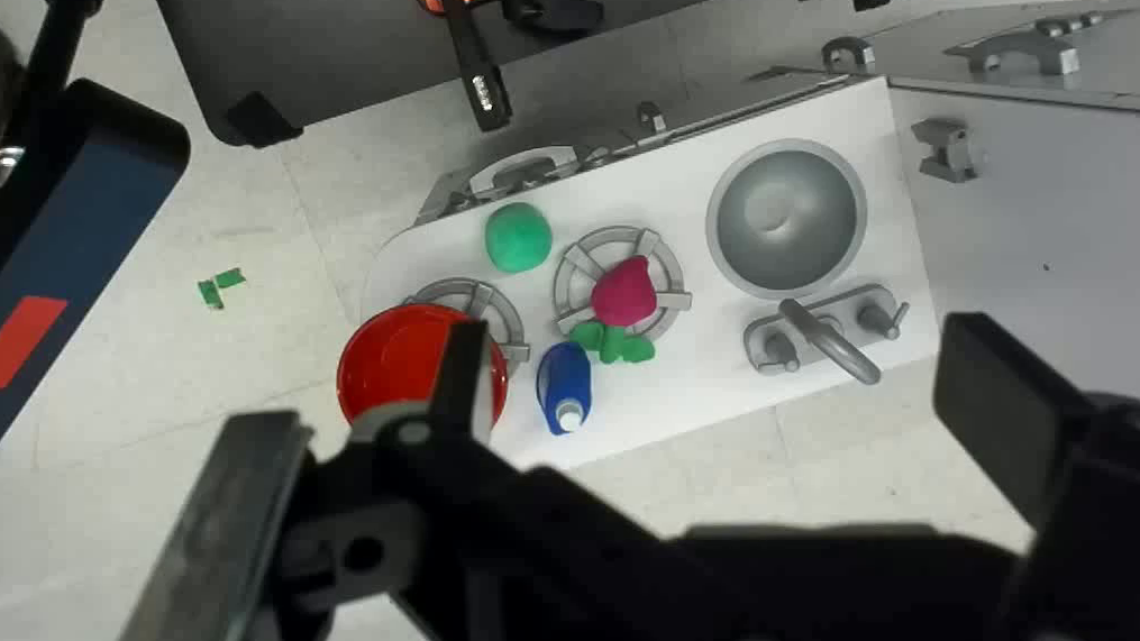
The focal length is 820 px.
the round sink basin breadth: 16.5cm.
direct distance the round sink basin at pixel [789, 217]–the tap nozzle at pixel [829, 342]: 18.4cm.
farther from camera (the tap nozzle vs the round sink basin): The round sink basin.
